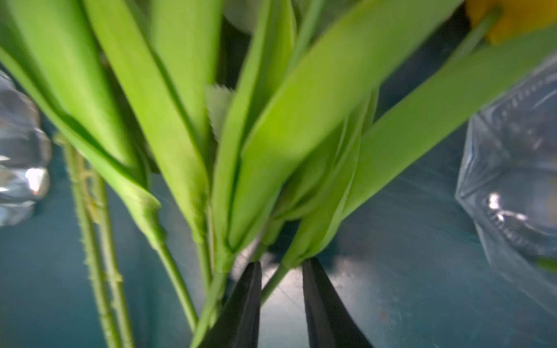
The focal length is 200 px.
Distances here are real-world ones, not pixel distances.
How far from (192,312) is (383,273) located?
108mm

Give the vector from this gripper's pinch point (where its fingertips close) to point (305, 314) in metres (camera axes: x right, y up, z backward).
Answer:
(0.014, -0.022, -0.006)

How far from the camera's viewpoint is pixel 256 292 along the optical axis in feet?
0.28

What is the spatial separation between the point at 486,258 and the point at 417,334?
0.05 m

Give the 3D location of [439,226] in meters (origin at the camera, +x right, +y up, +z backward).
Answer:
(0.080, -0.029, -0.097)

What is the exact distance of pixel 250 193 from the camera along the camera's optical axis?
0.248 ft

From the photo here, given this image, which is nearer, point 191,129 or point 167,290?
point 191,129

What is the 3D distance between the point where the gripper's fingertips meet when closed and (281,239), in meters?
0.02

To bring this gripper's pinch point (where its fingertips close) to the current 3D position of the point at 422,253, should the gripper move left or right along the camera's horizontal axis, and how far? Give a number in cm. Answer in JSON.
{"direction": "right", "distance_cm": 7.3}

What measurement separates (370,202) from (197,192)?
0.08m

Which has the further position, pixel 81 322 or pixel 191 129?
pixel 81 322

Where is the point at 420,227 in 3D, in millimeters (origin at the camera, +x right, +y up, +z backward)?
(72, -29, -98)

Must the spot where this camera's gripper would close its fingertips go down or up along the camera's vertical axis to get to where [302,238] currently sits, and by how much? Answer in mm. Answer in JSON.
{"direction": "up", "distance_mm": 19}

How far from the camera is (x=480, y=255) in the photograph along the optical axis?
98 millimetres

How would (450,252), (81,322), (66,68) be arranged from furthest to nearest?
1. (81,322)
2. (450,252)
3. (66,68)

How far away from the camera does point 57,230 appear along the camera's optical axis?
11.6cm

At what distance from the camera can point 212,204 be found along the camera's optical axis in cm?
8.1

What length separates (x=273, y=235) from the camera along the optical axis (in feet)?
0.32

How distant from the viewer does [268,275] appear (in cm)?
10.7

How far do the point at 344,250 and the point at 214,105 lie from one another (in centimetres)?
9.1

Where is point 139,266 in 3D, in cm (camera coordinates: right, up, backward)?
(-8.2, -5.6, -11.5)

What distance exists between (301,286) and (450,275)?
7.6 centimetres

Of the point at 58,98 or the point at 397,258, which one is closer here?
the point at 58,98

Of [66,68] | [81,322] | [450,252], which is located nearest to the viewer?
[66,68]

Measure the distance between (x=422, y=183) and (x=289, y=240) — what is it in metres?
0.07

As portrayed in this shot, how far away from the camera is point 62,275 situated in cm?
12.0

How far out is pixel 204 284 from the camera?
10.4 cm
